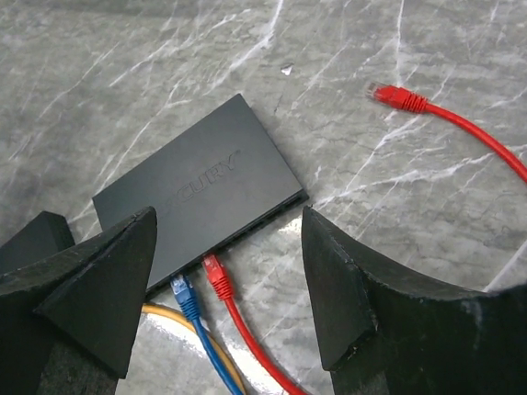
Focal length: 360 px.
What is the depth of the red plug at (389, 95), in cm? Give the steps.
Physical size ≈ 4.6 cm
Edge pixels: (366, 90), (426, 104)
Apparent size = √((426 − 366)² + (104 − 90)²) = 62 px
Distance from the camera = focal length × physical size ÷ apparent size = 360 × 4.6 ÷ 62 = 26.7 cm
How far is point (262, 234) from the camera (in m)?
0.28
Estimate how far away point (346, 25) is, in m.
0.31
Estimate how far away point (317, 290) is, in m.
0.11
